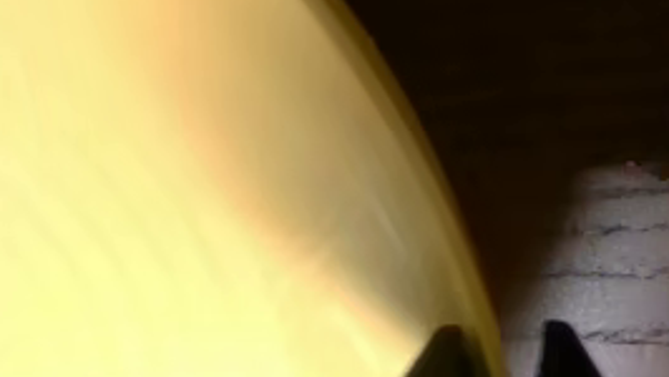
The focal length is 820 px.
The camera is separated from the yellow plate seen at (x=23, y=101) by 11.3 centimetres.
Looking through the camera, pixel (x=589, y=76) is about 10.5 centimetres away.
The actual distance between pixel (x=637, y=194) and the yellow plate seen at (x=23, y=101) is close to 8.2 centimetres.
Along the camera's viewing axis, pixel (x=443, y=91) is 11.3 centimetres out.
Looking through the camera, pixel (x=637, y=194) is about 10.9 centimetres away.
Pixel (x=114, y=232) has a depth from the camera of 11.5 centimetres.
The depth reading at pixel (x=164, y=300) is 11.6 centimetres.
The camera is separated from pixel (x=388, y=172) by 9.7 centimetres.
